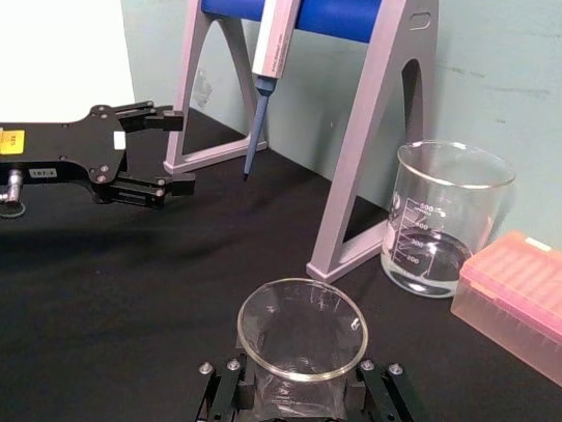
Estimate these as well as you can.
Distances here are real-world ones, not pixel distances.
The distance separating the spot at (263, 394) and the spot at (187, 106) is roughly 0.45 metres.
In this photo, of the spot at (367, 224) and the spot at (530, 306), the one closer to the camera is the spot at (530, 306).
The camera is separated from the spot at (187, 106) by 0.53 metres.
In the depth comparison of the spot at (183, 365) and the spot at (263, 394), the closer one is the spot at (263, 394).
